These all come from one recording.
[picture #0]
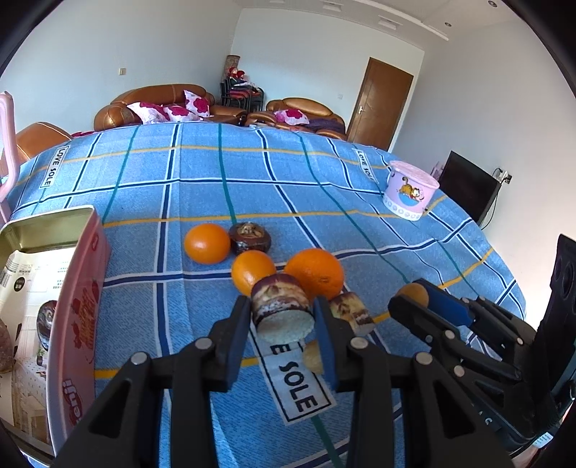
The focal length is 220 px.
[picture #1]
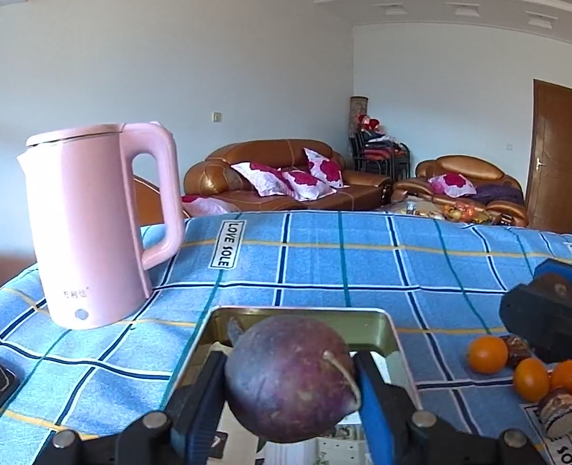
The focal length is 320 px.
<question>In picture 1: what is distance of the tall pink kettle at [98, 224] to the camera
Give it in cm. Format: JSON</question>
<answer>{"answer_cm": 29.0}</answer>
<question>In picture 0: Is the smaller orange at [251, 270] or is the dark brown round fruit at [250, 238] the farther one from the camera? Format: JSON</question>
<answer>{"answer": "dark brown round fruit"}</answer>
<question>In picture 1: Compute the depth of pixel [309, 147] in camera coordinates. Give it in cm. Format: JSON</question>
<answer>{"answer_cm": 334.2}</answer>
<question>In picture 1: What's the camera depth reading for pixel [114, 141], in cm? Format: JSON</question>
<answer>{"answer_cm": 28.8}</answer>
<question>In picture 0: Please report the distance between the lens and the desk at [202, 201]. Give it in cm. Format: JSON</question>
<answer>{"answer_cm": 24.8}</answer>
